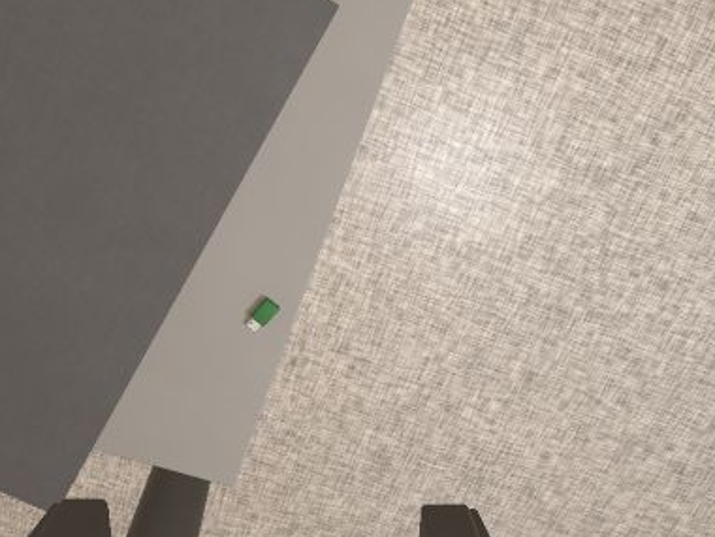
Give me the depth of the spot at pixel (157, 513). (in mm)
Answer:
721 mm.
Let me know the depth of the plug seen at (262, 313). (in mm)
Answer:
414 mm.
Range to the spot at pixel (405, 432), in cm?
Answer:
122.6 cm.
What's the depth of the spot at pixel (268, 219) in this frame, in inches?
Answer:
15.8 in.
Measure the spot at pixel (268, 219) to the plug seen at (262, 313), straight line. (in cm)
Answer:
6.6 cm.
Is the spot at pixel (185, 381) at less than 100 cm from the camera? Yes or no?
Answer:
Yes.
